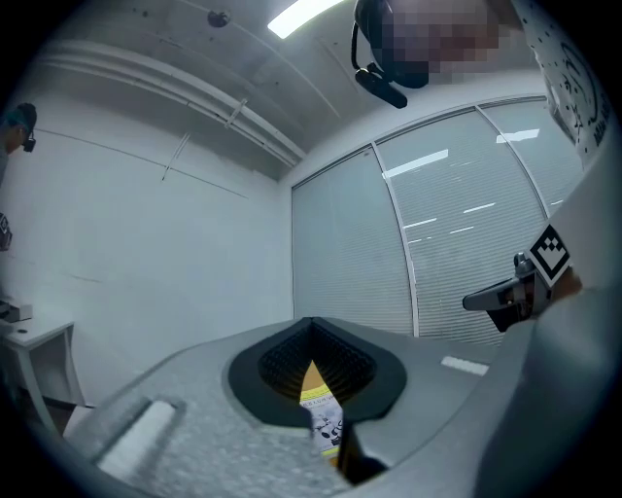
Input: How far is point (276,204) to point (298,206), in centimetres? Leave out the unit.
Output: 45.1
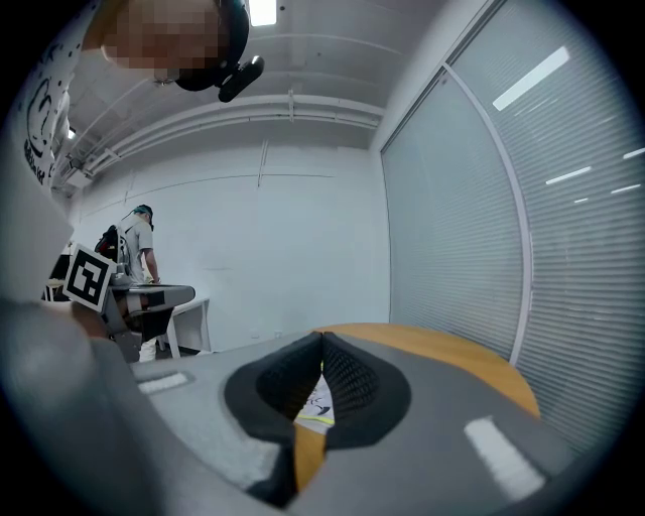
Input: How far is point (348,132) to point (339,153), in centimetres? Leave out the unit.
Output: 48.0
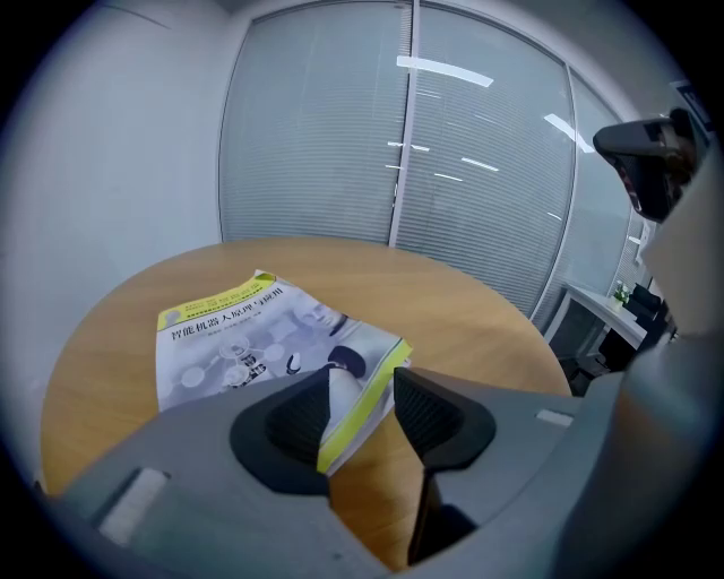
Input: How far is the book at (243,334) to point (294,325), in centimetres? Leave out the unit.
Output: 5.8
